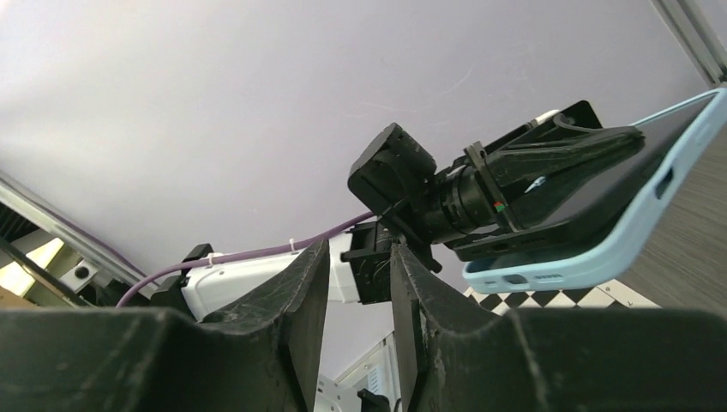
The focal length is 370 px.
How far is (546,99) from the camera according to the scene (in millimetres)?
656

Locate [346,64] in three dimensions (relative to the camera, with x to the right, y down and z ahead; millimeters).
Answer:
(-32, -241, 626)

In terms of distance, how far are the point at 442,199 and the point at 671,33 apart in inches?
24.32

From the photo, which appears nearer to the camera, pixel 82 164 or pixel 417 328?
pixel 417 328

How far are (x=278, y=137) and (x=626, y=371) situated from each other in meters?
0.68

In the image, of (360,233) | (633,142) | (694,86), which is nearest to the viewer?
(633,142)

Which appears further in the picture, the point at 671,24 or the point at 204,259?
the point at 671,24

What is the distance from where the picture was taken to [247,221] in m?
0.72

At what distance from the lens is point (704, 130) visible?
15.2 centimetres

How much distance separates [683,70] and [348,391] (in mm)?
774

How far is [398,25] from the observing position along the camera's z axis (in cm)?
60.6

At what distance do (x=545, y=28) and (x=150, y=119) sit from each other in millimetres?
696

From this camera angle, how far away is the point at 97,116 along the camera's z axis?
0.64m

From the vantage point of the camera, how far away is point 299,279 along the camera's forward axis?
0.10 metres

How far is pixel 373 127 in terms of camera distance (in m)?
0.67

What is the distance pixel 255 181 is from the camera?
0.70 m

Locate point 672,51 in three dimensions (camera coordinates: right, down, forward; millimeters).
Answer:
(529, -267, 632)
